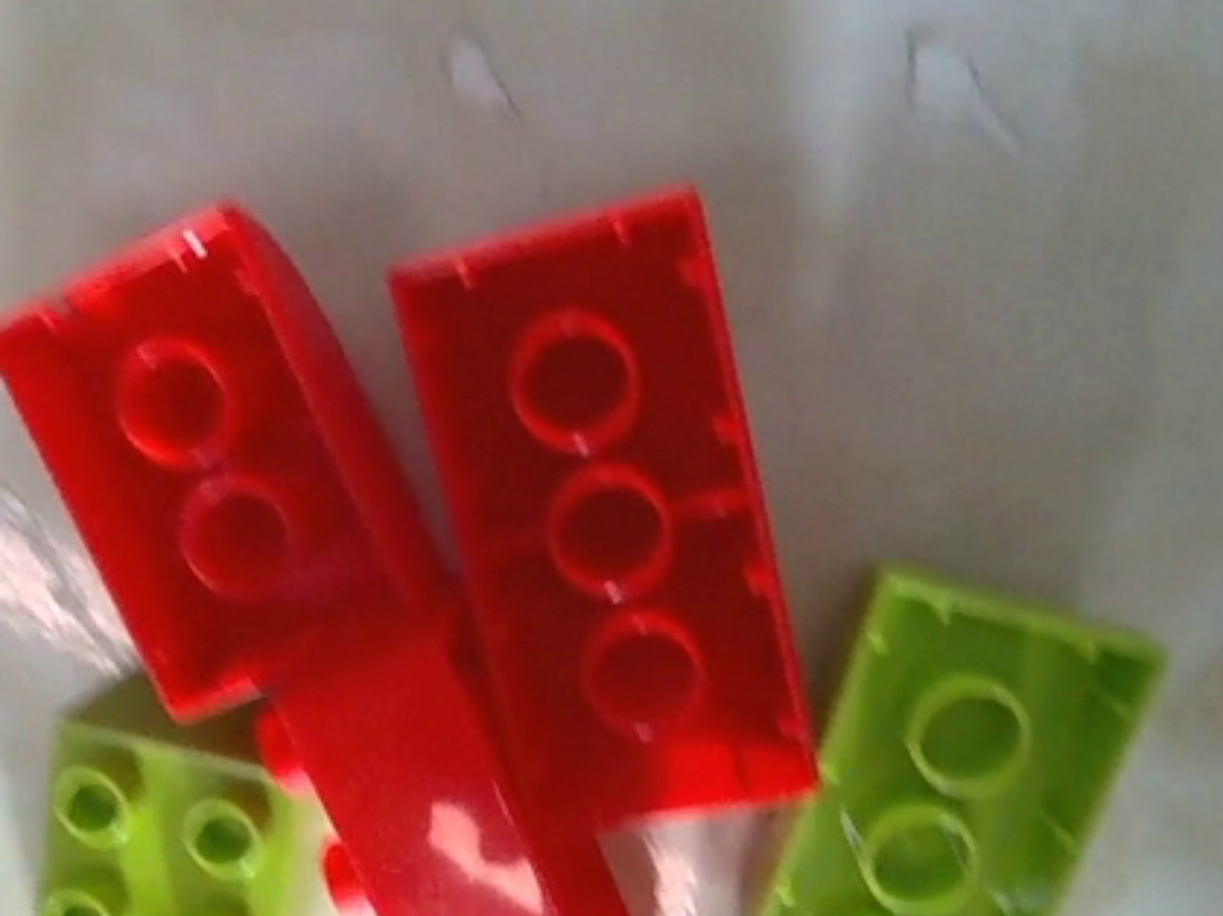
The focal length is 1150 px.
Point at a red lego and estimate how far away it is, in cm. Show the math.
Location: (570, 339)
Edge pixels: (541, 228), (689, 810)
Span in pixels = sqrt((689 - 541)**2 + (810 - 228)**2) = 601 px
True span ~ 6.3 cm
Distance = focal length * true span / span in pixels = 1150 * 6.3 / 601 = 12.1 cm
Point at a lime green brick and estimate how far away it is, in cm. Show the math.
Location: (985, 716)
Edge pixels: (810, 806), (1059, 898)
Span in pixels = sqrt((1059 - 810)**2 + (898 - 806)**2) = 265 px
True span ~ 3.0 cm
Distance = focal length * true span / span in pixels = 1150 * 3.0 / 265 = 13.0 cm
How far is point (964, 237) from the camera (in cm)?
12.8
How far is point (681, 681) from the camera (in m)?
0.122
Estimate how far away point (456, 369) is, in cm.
11.9
